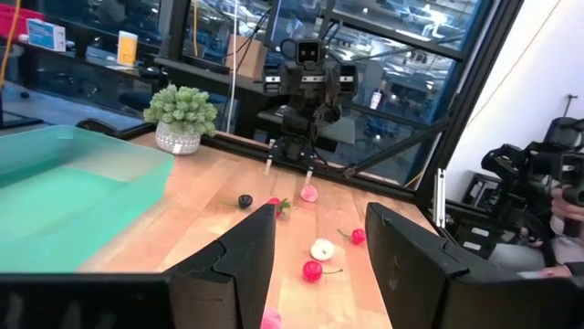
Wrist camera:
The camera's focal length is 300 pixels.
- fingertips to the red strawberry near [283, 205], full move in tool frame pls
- Left 0.031 meters, down 0.182 meters, forward 0.365 meters.
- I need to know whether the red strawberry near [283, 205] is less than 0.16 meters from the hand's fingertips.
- Nope.
